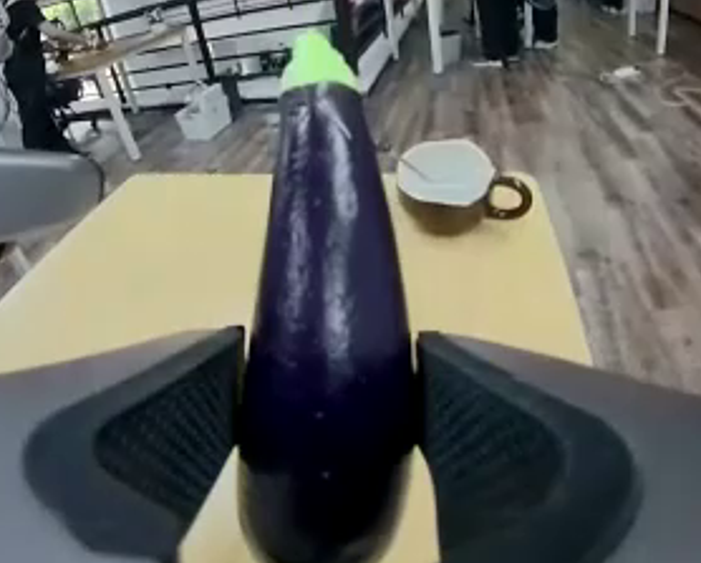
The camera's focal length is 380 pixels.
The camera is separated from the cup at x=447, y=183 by 0.36 meters.
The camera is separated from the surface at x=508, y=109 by 2.17 meters.
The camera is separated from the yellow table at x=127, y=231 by 0.47 meters.
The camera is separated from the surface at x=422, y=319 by 0.33 meters.
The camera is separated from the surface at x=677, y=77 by 2.14 meters.
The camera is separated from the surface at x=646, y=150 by 1.63 meters.
